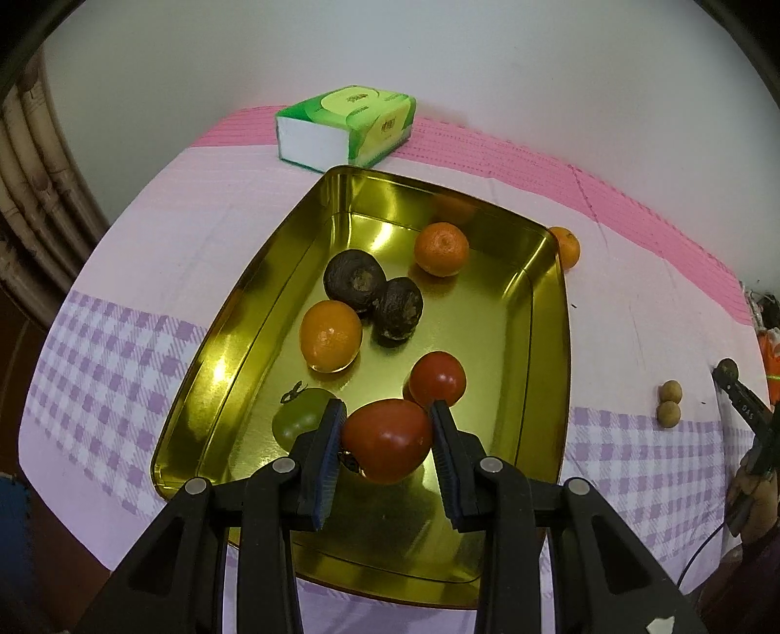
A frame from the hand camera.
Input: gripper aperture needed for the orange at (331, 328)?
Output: ~34 millimeters
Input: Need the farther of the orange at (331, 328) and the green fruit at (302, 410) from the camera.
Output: The orange
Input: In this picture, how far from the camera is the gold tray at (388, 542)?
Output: ~132 millimeters
